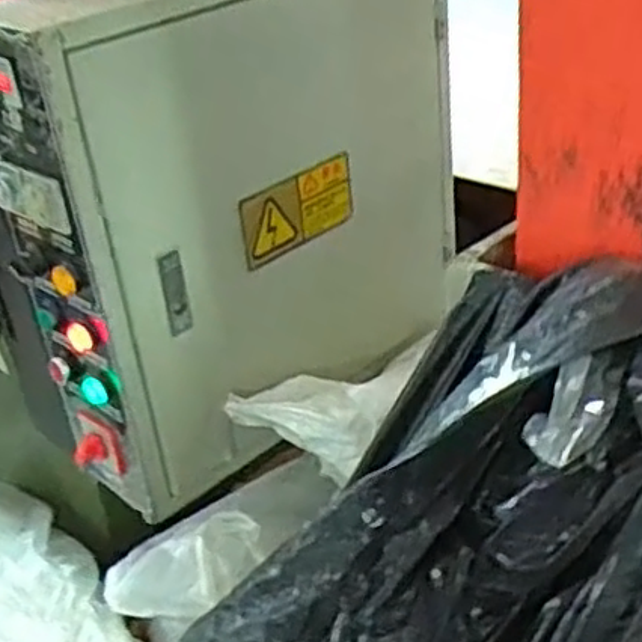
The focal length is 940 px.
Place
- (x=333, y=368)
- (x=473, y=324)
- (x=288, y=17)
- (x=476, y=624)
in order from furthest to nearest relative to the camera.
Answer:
(x=333, y=368) → (x=288, y=17) → (x=473, y=324) → (x=476, y=624)

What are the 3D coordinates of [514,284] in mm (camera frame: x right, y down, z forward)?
(118, -22, 569)

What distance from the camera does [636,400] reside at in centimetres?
45.9

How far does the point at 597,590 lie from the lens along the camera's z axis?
472 millimetres

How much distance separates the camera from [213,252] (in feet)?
3.00

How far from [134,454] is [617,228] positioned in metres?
0.59

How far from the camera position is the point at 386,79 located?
1003mm

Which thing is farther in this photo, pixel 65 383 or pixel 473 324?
pixel 65 383

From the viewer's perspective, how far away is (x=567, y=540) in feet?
1.54

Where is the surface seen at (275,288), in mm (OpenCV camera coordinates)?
(-48, -34, 987)

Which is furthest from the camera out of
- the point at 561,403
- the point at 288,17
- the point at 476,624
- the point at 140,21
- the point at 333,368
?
the point at 333,368

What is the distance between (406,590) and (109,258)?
1.463 feet

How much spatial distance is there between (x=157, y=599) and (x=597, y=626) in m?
0.72

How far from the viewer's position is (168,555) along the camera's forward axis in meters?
1.09

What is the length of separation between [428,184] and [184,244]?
35.3 centimetres

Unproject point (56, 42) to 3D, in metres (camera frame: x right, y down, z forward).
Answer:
(-0.197, -0.207, 0.715)

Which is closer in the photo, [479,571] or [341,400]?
[479,571]

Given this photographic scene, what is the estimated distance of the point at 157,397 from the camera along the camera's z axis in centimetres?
92.4

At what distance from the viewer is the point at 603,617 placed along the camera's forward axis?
47.0 cm

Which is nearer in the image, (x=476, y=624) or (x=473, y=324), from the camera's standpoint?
(x=476, y=624)

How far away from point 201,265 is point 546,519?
1.684 feet

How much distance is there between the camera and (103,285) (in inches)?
33.52

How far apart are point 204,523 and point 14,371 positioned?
303 millimetres
